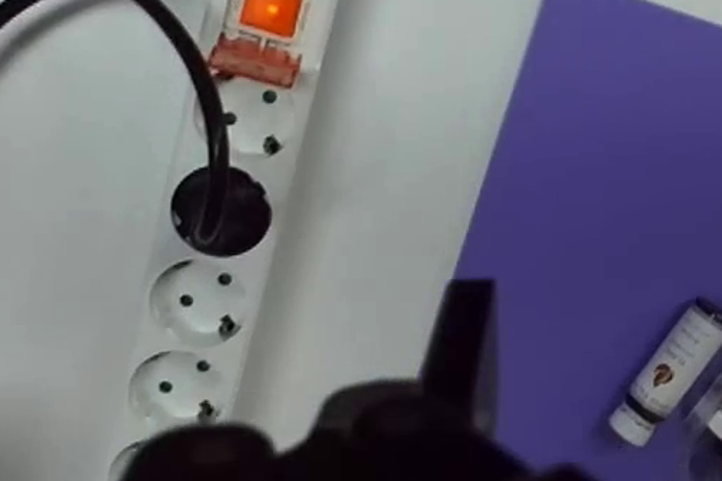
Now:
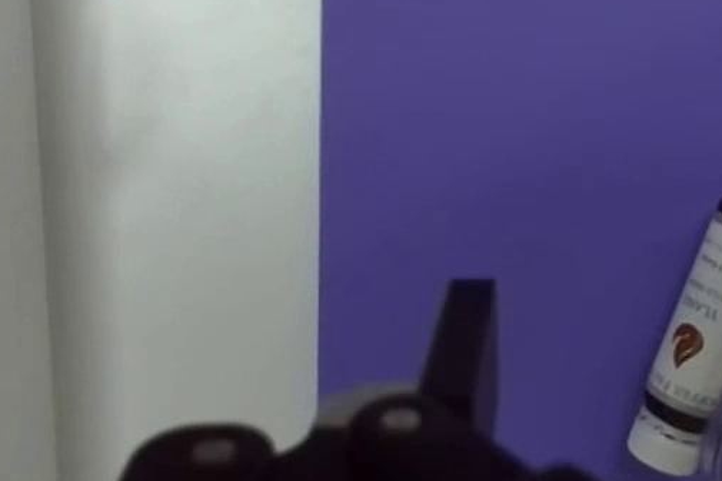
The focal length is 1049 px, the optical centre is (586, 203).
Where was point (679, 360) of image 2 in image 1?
[657, 383]
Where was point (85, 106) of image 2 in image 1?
[331, 160]
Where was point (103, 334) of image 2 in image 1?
[299, 301]
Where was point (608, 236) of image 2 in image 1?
[625, 303]
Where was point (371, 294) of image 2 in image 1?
hidden
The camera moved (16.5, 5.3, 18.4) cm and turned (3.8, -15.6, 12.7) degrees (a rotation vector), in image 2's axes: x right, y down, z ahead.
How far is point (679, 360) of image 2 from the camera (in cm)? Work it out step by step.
Same point in image 1: (657, 383)
Lens distortion: small
Corrected for the turn = (657, 383) rotated by (-3.8, 15.6, -12.7) degrees = (1008, 414)
Disparity in x = 1008 − 679 = 329 px
Pixels from centre = 1008 − 586 = 422 px
Depth = (focal length × move right − pixels from centre × move ahead) / disparity = (1049 × 16.5 − 422 × 18.4) / 329 = (17308.5 − 7764.8) / 329 = 9543.7 / 329 = 29.0 cm
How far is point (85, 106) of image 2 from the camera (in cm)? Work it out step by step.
Same point in image 1: (331, 160)
Lens distortion: small
Corrected for the turn = (331, 160) rotated by (-3.8, 15.6, -12.7) degrees = (624, 254)
Disparity in x = 624 − 85 = 539 px
Pixels from centre = 624 − 586 = 38 px
Depth = (focal length × move right − pixels from centre × move ahead) / disparity = (1049 × 16.5 − 38 × 18.4) / 539 = (17308.5 − 699.2) / 539 = 16609.3 / 539 = 30.8 cm
